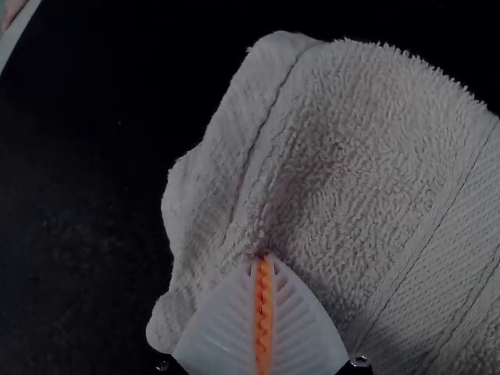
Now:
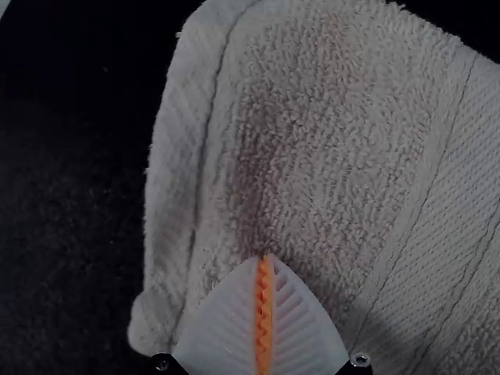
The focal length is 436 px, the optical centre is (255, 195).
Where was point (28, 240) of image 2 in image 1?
[43, 282]
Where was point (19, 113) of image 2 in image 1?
[31, 155]
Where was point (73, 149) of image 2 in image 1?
[87, 199]
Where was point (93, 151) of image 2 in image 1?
[106, 203]
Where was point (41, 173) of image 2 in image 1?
[54, 218]
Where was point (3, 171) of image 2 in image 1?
[16, 211]
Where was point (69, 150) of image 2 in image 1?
[83, 199]
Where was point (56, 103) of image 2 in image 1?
[69, 150]
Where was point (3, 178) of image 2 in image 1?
[16, 218]
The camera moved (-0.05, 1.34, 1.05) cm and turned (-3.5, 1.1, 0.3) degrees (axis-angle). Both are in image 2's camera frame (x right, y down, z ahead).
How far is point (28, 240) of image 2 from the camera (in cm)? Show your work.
Same point in image 1: (43, 282)
Lens distortion: too large to triangulate
Depth ≈ 22.2 cm
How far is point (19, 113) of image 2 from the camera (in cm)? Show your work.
Same point in image 1: (31, 155)
Lens distortion: too large to triangulate
Depth ≈ 26.7 cm
